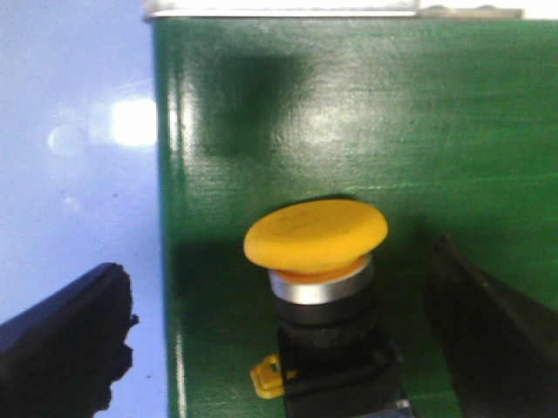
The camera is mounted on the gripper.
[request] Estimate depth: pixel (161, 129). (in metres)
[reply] ~0.135m
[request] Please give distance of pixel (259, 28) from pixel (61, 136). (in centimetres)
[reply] ~11.8cm
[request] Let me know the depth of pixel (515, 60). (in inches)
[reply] ~5.3in
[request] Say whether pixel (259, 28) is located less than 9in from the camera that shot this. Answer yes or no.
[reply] yes
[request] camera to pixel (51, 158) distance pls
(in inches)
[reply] ~7.8in
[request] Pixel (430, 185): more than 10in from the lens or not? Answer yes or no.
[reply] no
